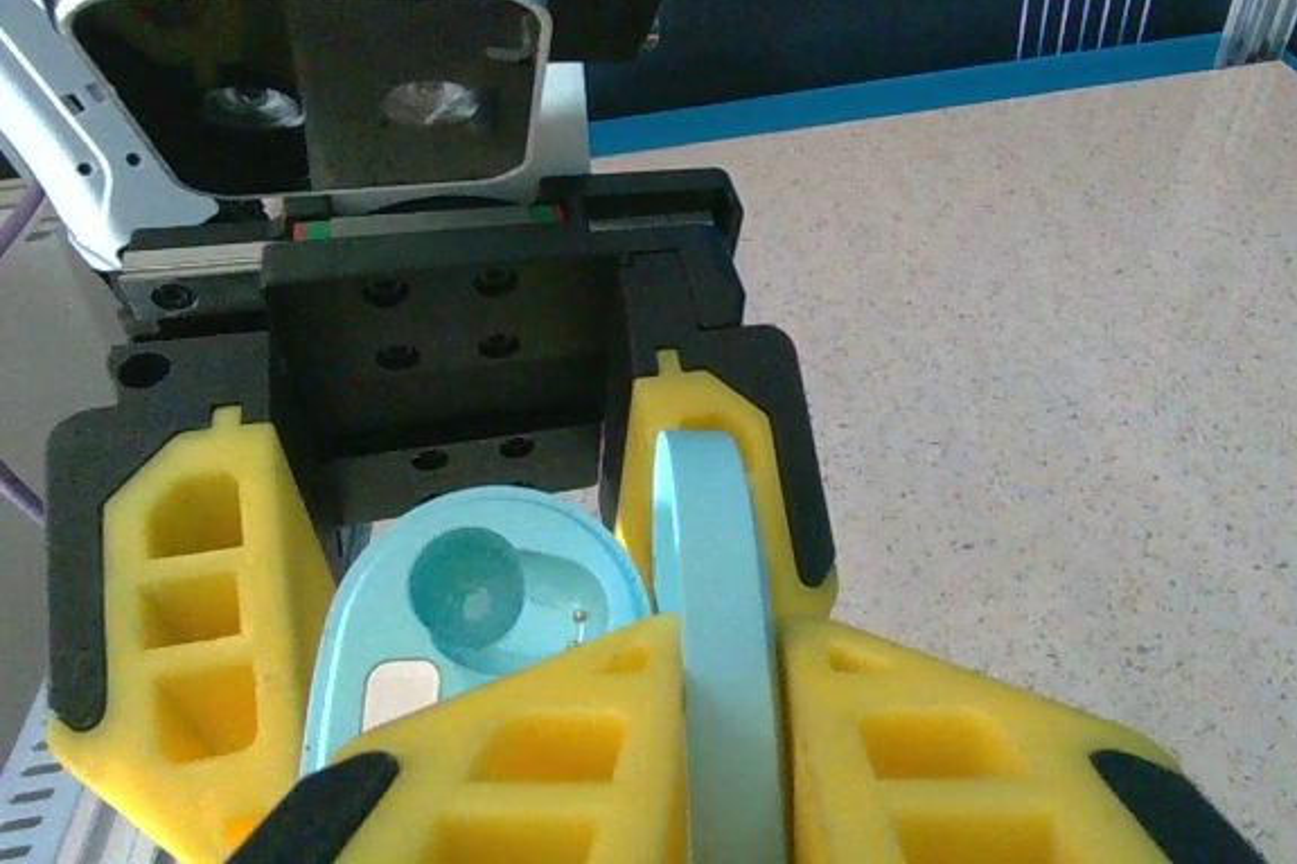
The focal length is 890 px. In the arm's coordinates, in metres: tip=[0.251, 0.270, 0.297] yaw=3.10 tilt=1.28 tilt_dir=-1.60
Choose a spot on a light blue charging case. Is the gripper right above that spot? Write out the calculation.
Light blue charging case: pixel (488, 580)
Going straight down, the gripper lands at: (738, 659)
Offset right in the image ≈ -0.033 m
Offset up in the image ≈ 0.017 m
Image right, in the arm's axes = (cos(yaw), sin(yaw)) = (cos(3.10), sin(3.10)) = (-0.999, 0.042)
Image up, in the arm's axes = (-sin(yaw), cos(yaw)) = (-0.042, -0.999)
Move = offset right × image right + offset up × image up = -0.033 × (-0.999, 0.042) + 0.017 × (-0.042, -0.999) = (0.032, -0.018) m
Target = tip + move = (0.251, 0.270) + (0.032, -0.018) = (0.283, 0.252) m
Distance to move = √(0.032² + (-0.018)²) = 0.037 m
Lined up (within 0.02 m)? 0.037 ≥ 0.02, so no
